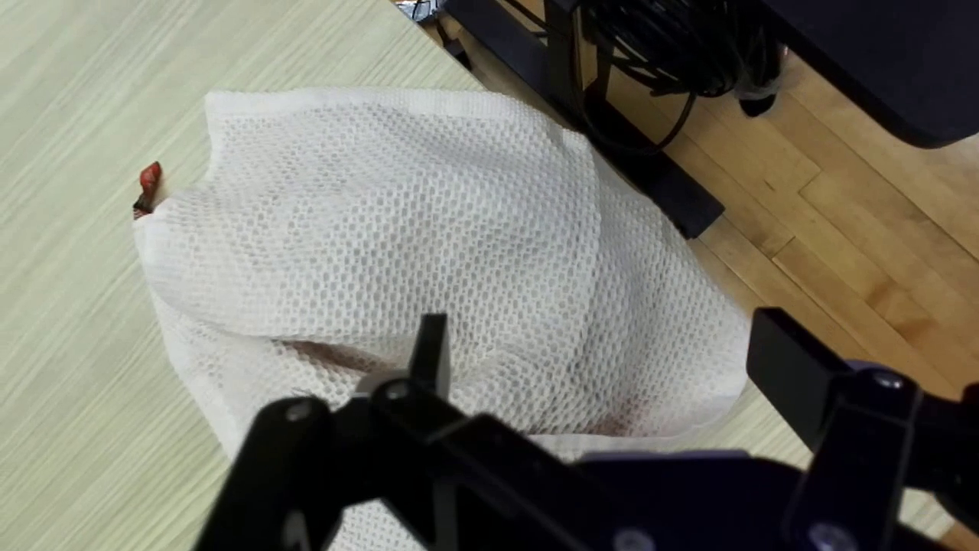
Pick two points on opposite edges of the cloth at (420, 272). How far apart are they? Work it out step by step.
Physical span ≈ 30.2 cm
Endpoints: (145, 274), (704, 270)
Span in the image = √((704 - 145)² + (274 - 270)²) = 559 px
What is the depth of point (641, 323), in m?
0.292
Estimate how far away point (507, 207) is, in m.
0.278
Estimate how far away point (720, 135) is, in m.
1.011
